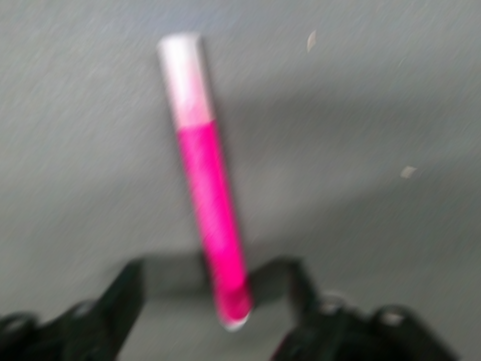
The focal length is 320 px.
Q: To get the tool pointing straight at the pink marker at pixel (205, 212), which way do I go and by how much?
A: left by 0.003 m and up by 0.045 m
